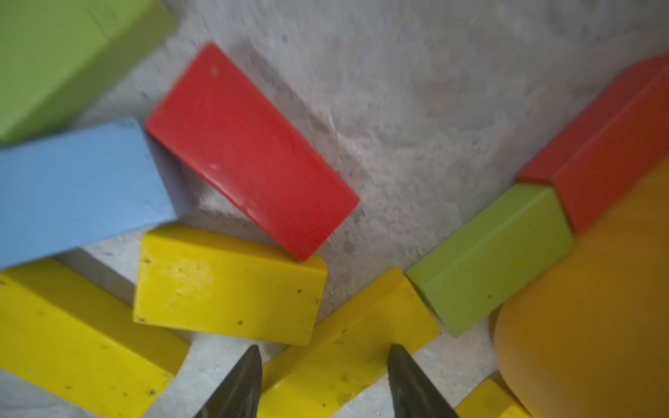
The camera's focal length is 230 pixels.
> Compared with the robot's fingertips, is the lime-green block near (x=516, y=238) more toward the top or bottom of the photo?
top
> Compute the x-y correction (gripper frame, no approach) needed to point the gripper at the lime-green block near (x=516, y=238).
right 0.073 m and up 0.042 m
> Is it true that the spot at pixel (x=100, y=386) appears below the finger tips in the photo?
yes
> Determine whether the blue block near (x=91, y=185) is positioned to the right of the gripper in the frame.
no
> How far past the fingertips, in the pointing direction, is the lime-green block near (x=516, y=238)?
0.016 m
